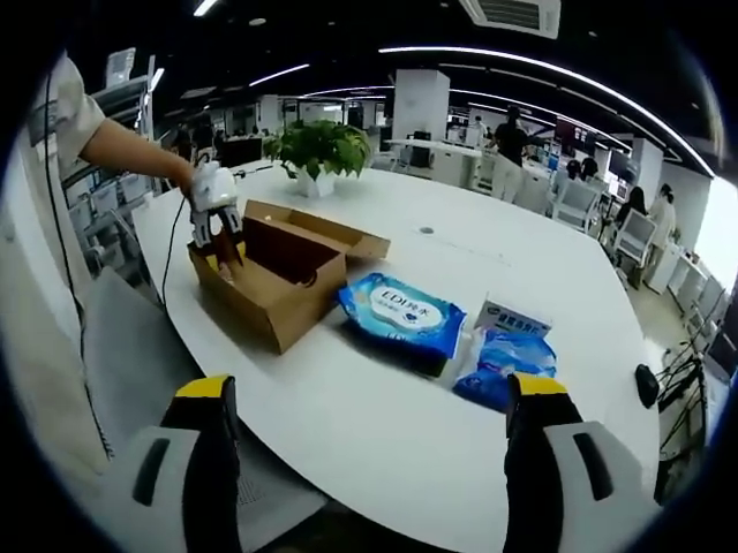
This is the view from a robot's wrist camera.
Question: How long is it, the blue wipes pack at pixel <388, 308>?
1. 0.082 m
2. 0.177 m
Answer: 2

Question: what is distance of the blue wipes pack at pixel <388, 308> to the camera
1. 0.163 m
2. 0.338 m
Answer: 2

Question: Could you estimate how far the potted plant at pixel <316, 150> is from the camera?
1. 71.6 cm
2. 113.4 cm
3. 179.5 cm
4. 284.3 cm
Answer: 1

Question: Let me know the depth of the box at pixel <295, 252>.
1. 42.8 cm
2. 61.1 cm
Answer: 1

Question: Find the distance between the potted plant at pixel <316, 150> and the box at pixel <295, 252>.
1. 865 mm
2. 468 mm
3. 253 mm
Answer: 2

